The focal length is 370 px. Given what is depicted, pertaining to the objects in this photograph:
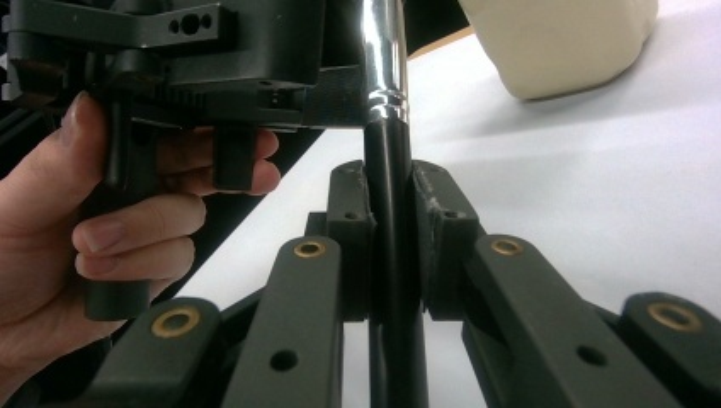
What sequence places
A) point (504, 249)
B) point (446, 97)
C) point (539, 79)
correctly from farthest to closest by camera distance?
1. point (446, 97)
2. point (539, 79)
3. point (504, 249)

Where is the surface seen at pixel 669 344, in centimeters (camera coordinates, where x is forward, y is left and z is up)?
(5.2, -4.3, -2.0)

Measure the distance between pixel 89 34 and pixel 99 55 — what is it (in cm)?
2.2

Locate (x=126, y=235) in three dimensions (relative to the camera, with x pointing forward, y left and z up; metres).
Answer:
(0.137, 0.087, -0.012)

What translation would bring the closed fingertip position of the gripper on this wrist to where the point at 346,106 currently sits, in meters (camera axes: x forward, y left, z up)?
(0.029, 0.014, 0.044)

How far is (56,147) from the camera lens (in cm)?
12.0

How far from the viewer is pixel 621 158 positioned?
0.177m

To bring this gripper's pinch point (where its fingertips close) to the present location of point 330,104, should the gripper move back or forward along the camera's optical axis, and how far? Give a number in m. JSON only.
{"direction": "forward", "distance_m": 0.032}

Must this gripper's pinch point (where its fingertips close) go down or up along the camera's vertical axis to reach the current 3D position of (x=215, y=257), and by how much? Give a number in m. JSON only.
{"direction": "down", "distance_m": 0.058}

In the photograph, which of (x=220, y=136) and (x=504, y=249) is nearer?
(x=504, y=249)

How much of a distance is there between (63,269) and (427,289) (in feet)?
0.476

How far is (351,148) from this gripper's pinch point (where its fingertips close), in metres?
0.321

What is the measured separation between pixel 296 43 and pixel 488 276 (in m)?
0.064

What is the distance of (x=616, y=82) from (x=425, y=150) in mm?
138

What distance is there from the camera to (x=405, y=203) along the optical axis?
8.6 cm

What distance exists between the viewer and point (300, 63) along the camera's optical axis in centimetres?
8.5

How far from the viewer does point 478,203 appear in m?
0.221

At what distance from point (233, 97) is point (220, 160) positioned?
2.7 centimetres

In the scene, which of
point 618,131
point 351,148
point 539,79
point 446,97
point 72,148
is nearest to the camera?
point 72,148

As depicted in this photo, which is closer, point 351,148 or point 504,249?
point 504,249

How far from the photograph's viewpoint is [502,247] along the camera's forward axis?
7.3cm

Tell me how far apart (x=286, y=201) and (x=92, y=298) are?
0.289 meters

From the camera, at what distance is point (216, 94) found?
0.153 m

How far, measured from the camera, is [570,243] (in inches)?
6.37

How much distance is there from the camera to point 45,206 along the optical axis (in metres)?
0.126

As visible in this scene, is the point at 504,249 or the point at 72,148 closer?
the point at 504,249

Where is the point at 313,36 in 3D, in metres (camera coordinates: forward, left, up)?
(0.086, 0.011, 0.039)
